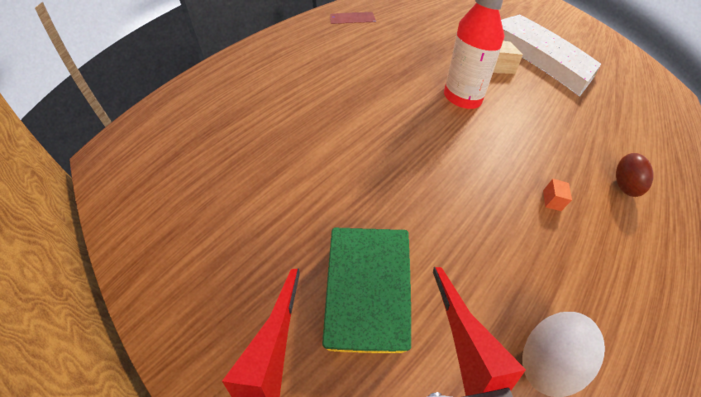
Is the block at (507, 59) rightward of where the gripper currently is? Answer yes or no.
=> yes
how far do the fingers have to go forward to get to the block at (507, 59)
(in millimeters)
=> 296 millimeters
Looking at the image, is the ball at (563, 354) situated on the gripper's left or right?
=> right
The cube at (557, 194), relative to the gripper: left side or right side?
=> right
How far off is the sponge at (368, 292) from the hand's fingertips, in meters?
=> 0.038 meters
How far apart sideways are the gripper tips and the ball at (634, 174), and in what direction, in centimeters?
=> 33.3 centimeters right
